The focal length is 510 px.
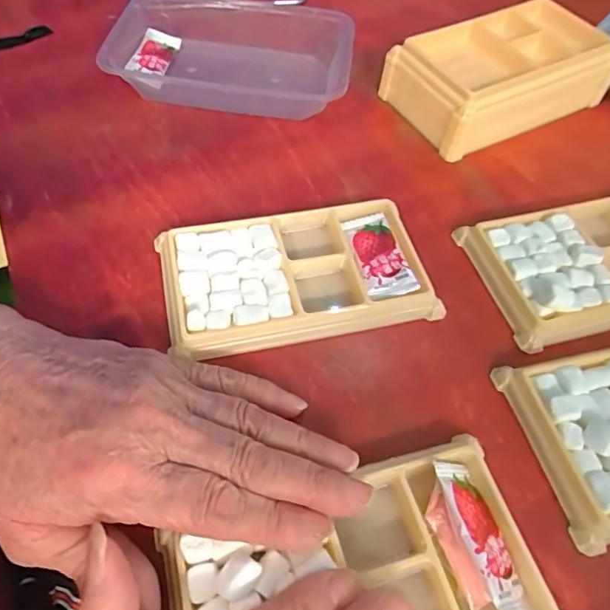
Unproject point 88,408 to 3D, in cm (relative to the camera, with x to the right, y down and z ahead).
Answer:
(-7.7, 3.6, 18.0)

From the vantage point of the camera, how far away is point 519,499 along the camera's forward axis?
0.224 m

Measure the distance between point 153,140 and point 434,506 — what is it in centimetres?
26.8

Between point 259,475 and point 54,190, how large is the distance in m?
0.214

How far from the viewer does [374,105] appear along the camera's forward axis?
370mm

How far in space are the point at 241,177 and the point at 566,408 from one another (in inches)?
8.50

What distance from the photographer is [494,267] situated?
281 mm

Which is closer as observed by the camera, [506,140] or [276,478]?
[276,478]

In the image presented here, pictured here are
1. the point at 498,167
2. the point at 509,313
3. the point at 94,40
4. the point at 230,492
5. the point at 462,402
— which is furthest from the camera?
the point at 94,40

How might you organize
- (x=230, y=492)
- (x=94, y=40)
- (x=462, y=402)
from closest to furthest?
(x=230, y=492), (x=462, y=402), (x=94, y=40)

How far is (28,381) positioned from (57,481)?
41 mm

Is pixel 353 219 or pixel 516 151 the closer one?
pixel 353 219

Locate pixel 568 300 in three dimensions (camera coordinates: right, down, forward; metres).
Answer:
(0.130, -0.003, 0.261)

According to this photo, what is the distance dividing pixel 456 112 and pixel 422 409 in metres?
0.187

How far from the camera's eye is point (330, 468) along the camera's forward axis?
201mm

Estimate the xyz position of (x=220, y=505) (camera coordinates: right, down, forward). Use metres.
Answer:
(-0.029, 0.069, 0.178)

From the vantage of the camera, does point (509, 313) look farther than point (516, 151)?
No

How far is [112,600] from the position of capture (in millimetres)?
159

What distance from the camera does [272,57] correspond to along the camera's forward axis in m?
0.392

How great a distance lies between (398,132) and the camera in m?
0.353

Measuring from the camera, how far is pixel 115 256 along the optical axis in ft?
0.894

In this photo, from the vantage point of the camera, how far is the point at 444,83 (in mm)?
320

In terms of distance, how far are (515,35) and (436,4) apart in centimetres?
12.9
